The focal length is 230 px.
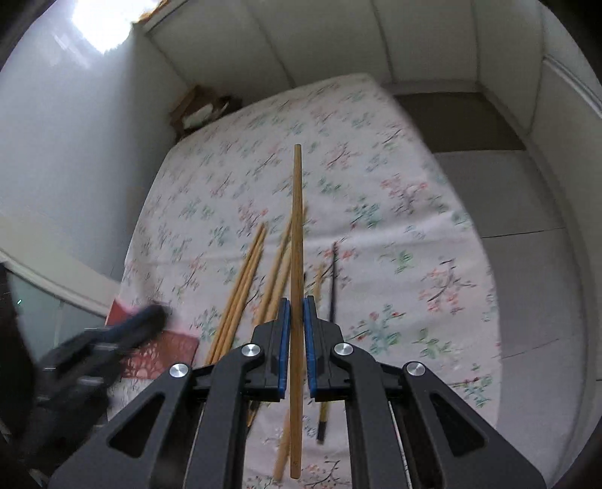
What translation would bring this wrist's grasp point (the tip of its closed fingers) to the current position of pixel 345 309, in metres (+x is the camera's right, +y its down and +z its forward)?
(0.044, 0.020, 0.080)

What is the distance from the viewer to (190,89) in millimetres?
642

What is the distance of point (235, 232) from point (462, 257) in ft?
0.91

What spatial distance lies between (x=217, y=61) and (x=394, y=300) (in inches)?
38.85

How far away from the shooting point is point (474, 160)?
52.3 cm

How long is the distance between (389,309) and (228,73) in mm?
980

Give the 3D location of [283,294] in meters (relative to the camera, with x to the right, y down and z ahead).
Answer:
(-0.014, 0.047, 0.241)

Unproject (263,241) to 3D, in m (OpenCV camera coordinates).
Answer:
(-0.041, -0.010, 0.285)

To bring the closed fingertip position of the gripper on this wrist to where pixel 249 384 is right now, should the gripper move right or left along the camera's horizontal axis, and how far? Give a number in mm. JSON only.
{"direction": "left", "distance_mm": 17}

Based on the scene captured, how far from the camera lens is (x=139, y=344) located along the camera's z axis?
11.1cm

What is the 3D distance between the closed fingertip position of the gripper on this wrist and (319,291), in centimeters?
10.1

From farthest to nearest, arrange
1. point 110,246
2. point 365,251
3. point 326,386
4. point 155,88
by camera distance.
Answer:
1. point 155,88
2. point 110,246
3. point 365,251
4. point 326,386

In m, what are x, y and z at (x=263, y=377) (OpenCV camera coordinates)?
(-0.011, 0.042, 0.068)

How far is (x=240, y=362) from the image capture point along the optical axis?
0.07m

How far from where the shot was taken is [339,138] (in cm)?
31.2

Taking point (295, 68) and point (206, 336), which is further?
point (295, 68)

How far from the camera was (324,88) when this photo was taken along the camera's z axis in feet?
1.27

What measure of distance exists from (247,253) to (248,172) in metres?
0.15

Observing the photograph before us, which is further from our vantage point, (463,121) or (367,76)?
(463,121)

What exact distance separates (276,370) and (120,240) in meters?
0.66

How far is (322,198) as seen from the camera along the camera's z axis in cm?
27.8

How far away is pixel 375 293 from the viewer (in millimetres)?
204

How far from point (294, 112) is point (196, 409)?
45.4cm

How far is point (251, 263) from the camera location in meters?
0.27

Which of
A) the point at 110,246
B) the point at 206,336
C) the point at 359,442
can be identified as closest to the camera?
the point at 359,442

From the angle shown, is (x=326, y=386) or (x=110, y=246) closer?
(x=326, y=386)

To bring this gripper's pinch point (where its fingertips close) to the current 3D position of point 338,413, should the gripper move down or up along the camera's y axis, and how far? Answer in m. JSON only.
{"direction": "down", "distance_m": 0.109}
